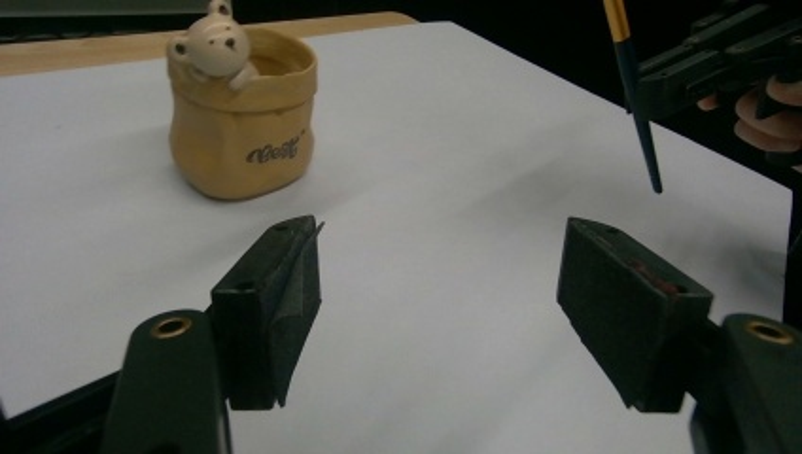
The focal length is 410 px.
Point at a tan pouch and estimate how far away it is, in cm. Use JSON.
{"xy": [241, 131], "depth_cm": 21.7}
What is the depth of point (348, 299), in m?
0.21
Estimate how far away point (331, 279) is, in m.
0.22
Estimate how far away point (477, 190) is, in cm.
31.8
